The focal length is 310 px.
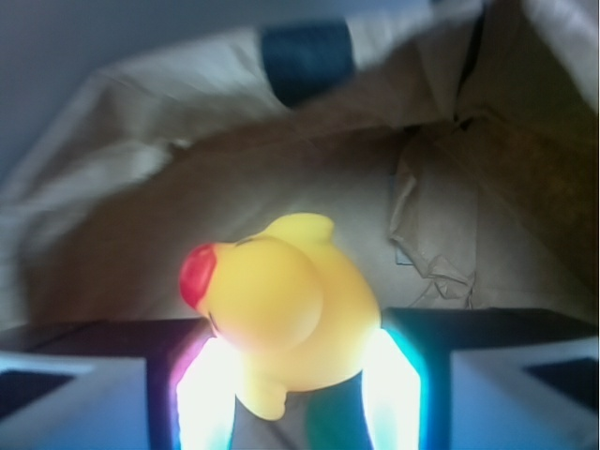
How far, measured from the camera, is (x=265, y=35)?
0.067m

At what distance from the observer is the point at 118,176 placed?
0.304 feet

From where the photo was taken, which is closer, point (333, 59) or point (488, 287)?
point (333, 59)

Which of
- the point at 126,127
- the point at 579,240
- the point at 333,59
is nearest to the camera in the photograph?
the point at 333,59

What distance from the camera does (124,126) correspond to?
88mm

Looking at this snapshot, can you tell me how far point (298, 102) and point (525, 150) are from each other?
12.7 centimetres

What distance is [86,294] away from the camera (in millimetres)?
130

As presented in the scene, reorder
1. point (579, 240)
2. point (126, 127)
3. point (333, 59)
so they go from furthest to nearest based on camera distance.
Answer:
point (579, 240), point (126, 127), point (333, 59)

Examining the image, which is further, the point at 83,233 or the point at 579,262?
the point at 579,262

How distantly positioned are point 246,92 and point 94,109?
0.142ft

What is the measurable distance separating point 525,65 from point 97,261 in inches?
6.02

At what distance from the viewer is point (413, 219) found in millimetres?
154

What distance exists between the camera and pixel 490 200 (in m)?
0.149

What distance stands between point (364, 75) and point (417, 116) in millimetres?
47

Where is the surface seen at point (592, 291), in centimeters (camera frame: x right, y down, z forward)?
(14.9, 3.0, 13.3)

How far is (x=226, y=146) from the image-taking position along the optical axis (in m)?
0.129

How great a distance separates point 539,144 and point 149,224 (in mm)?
182

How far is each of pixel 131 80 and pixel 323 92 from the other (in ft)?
0.167

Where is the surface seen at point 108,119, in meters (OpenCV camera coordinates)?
(-0.050, -0.031, 0.085)

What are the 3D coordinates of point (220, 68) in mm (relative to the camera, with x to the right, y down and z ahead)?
(-15, -38, 71)

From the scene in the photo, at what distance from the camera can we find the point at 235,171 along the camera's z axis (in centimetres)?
15.2

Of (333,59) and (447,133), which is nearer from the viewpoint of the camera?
(333,59)

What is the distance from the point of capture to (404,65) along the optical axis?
0.065 m
